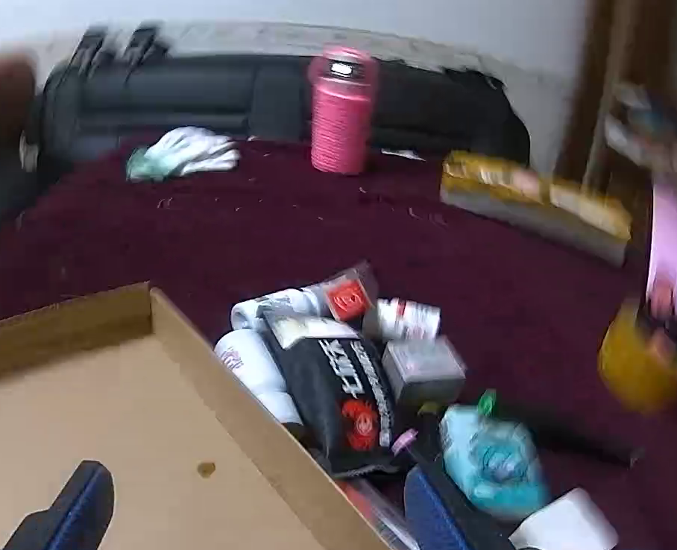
The point at (365, 420) or the point at (495, 240): which one is nearer the camera?

The point at (365, 420)

the depth at the point at (142, 186)?

Approx. 50.0 cm

For the point at (584, 273) and the point at (506, 419), whose distance to the camera is larger?

The point at (584, 273)

